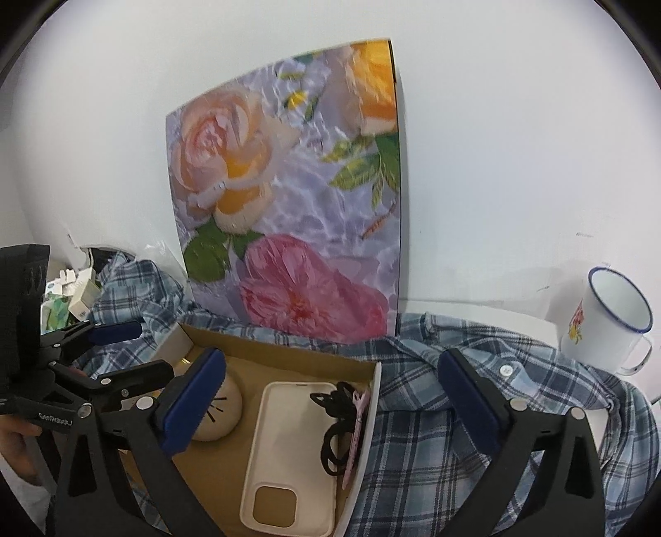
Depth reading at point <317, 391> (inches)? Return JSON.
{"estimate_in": 9}

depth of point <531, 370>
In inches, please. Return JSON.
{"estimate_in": 6}

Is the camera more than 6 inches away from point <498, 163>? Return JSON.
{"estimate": true}

